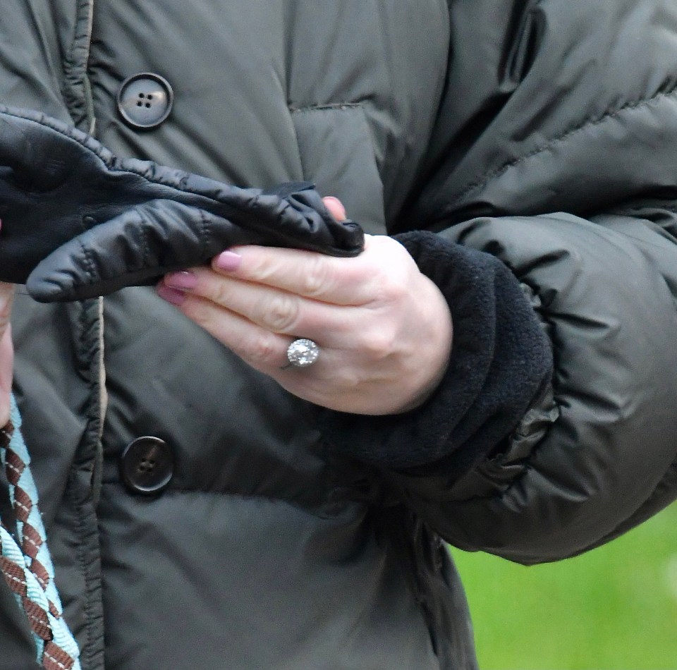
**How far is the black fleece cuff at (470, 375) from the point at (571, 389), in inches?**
Close to 2.6 inches.

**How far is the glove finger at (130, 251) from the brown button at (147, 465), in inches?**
Close to 5.7 inches.

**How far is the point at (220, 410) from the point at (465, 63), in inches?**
Close to 9.9 inches.

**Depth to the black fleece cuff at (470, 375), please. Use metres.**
I'd estimate 0.799 metres.

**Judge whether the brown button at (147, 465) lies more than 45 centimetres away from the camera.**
Yes

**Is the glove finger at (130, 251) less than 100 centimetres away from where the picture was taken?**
Yes

